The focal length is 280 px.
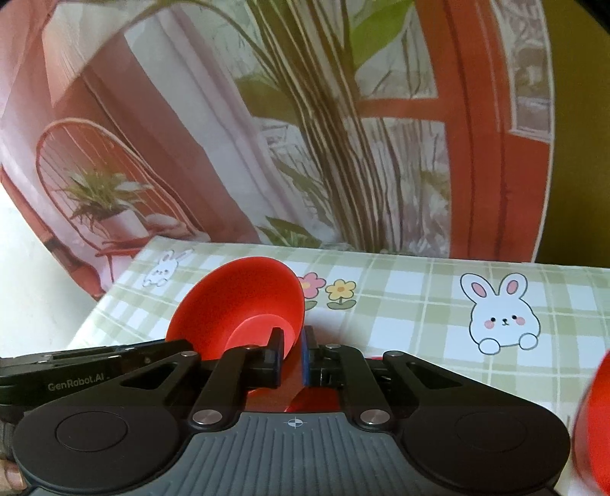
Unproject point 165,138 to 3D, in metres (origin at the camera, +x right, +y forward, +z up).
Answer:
(-0.171, 0.333, 0.179)

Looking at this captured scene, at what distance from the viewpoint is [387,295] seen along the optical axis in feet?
0.882

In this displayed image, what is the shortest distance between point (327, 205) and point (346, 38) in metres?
0.208

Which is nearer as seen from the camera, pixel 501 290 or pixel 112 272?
pixel 501 290

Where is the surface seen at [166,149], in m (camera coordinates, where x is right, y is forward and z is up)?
(-0.176, 0.352, 0.170)

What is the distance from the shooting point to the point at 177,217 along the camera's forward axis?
49.5 centimetres

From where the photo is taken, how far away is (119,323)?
38.5 centimetres

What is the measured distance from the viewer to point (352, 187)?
313 mm

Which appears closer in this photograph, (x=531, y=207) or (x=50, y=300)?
(x=531, y=207)

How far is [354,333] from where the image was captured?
250 mm

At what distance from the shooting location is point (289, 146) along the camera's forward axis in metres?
0.295

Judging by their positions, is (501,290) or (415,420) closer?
(415,420)

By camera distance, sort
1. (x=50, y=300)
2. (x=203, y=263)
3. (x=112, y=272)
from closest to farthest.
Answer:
(x=203, y=263) < (x=112, y=272) < (x=50, y=300)

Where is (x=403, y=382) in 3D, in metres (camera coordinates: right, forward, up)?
(0.031, 0.071, -0.031)

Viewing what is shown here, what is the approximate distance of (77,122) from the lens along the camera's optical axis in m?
0.322

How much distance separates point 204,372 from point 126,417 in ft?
0.115

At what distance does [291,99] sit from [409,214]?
0.586ft

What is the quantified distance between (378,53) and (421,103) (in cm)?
5.7

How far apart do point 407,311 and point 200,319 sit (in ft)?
0.597

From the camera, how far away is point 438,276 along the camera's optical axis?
26.5 cm

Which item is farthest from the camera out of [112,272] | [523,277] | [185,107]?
[112,272]

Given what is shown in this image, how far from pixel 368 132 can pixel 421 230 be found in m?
0.133

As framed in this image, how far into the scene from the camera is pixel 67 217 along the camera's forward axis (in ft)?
1.895
